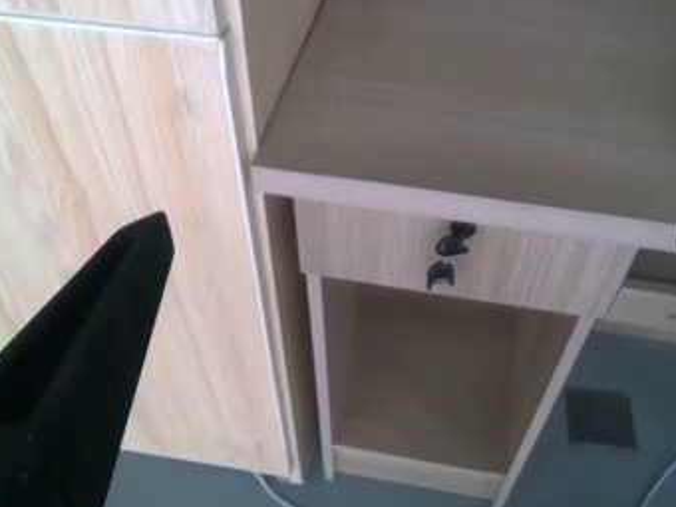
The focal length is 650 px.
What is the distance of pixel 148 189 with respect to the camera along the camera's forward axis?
573 mm

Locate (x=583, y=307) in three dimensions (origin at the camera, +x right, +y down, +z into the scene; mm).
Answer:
(229, 52, 597)

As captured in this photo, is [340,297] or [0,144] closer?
[0,144]

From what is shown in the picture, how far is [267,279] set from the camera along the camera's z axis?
0.65 metres

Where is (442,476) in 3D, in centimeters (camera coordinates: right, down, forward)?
(16.3, 34.8, 100.0)

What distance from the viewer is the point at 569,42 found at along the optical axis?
64.2 cm

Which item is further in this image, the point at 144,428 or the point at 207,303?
the point at 144,428

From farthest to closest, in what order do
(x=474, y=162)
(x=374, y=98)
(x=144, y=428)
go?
(x=144, y=428) > (x=374, y=98) > (x=474, y=162)

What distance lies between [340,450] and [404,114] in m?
0.61

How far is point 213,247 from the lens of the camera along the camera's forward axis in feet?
2.03

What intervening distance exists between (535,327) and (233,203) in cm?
48.8

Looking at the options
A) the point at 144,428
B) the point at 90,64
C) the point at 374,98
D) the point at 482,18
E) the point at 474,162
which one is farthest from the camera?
the point at 144,428

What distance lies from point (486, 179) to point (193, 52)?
24.0 centimetres

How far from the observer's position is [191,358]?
0.79 m

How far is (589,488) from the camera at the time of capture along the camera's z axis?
1059mm

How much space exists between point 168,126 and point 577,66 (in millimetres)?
385

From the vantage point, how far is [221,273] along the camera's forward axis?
64.7 cm

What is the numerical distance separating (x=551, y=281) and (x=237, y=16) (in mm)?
346

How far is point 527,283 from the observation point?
1.928 ft

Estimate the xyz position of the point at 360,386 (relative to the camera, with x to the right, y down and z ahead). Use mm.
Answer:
(38, 218, 1048)

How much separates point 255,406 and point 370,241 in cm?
37.0

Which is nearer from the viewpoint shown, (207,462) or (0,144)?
(0,144)

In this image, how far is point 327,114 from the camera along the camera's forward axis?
57.1 cm
